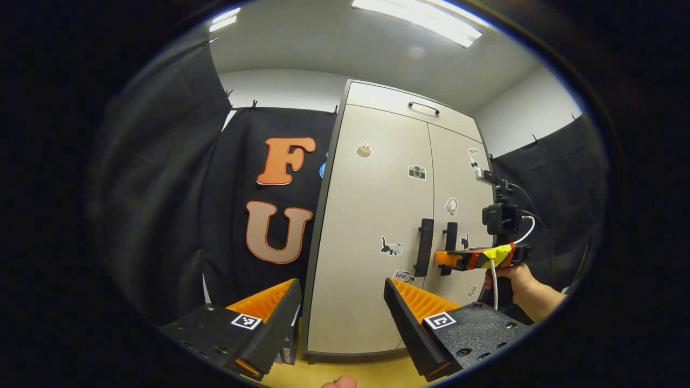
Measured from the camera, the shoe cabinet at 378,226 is thirty-six centimetres away.
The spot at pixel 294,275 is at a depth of seventy-five centimetres.
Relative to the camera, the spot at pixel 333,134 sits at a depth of forty centimetres.
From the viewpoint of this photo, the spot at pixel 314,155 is eighty-six centimetres away.
